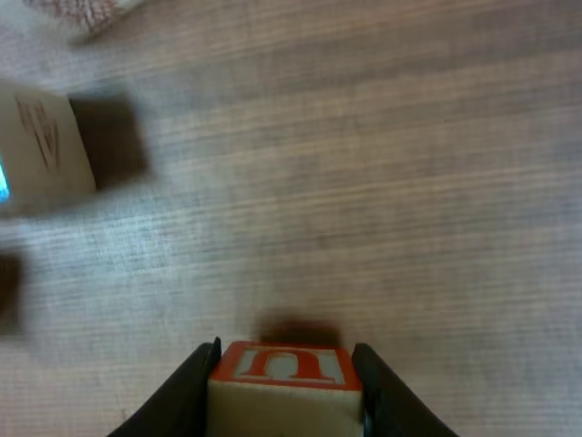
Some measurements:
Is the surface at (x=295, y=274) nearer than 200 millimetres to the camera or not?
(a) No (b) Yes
(b) Yes
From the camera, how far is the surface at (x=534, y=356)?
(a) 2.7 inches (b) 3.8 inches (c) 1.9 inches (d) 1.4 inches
(b) 3.8 inches
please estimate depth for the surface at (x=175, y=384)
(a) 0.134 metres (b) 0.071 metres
(b) 0.071 metres
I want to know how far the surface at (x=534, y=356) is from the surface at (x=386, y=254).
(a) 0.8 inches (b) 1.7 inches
(b) 1.7 inches
